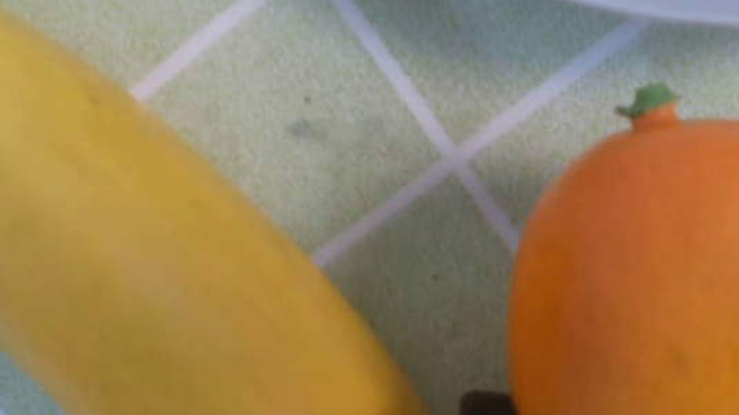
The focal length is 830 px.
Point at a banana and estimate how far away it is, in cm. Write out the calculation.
Position in the image: (181, 372)
Opposite edges: (59, 402), (268, 222)
Apparent size = sqrt((268 - 59)**2 + (402 - 222)**2) = 276 px
Actual size ~ 3.7 cm
Depth = focal length * actual size / apparent size = 830 * 3.7 / 276 = 11.1 cm
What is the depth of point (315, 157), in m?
0.141
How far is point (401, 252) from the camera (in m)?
0.142
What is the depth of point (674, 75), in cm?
13.3
